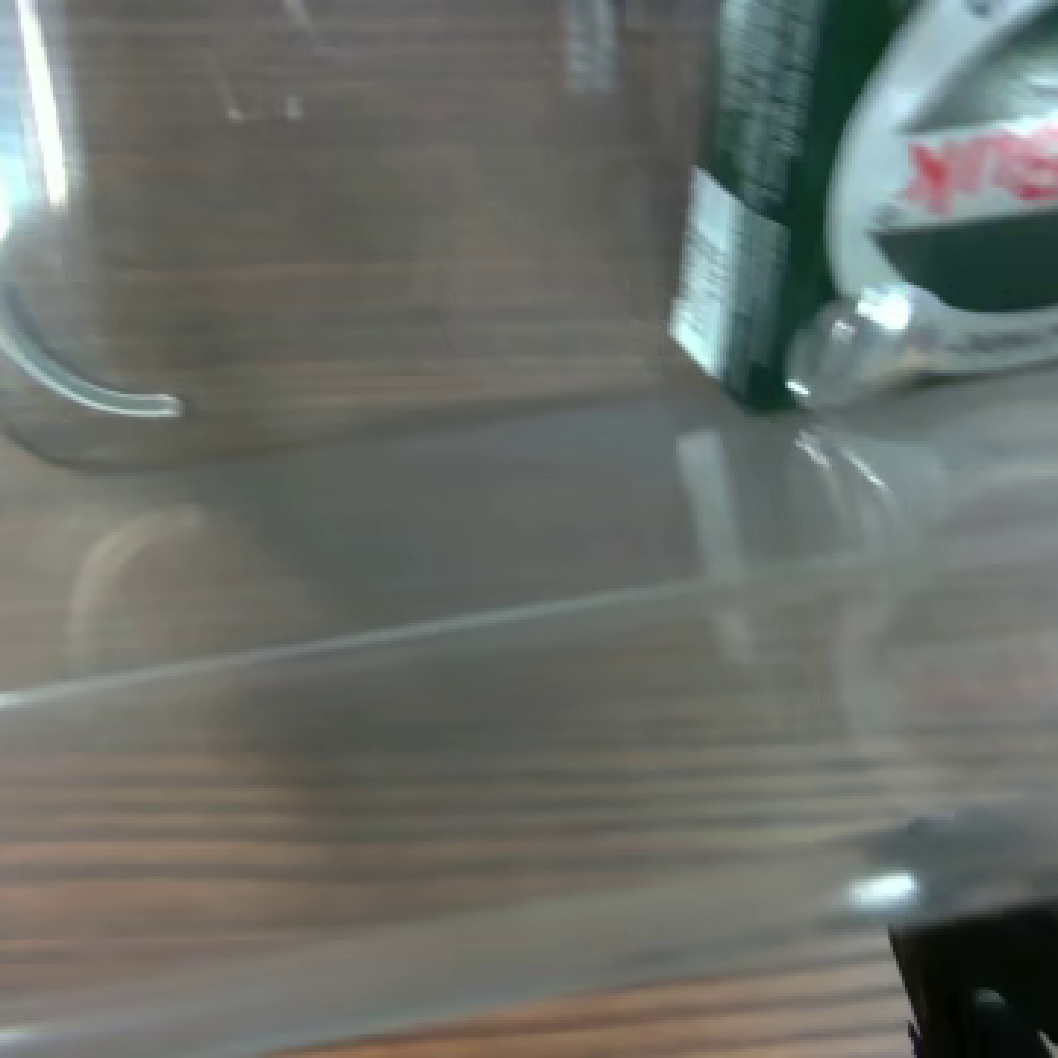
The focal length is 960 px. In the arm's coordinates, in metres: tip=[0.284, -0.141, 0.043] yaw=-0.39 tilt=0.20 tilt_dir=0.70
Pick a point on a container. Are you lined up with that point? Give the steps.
Container: pixel (433, 721)
Spot straight below the gripper: (400, 649)
Gap right in the picture ≈ 0.005 m
Gap up in the picture ≈ -0.013 m
Picture right, in the arm's axes = (cos(yaw), sin(yaw)) = (cos(-0.39), sin(-0.39)) = (0.925, -0.380)
Picture up, in the arm's axes = (-sin(yaw), cos(yaw)) = (0.380, 0.925)
Move = gap right × picture right + gap up × picture up = 0.005 × (0.925, -0.380) + (-0.013) × (0.380, 0.925) = (0.000, -0.014) m
Goal = tip + move = (0.284, -0.141) + (0.000, -0.014) = (0.284, -0.155) m
Length of the move = √(0.000² + (-0.014)²) = 0.014 m
Lined up (within 0.02 m)? 0.014 < 0.02, so yes
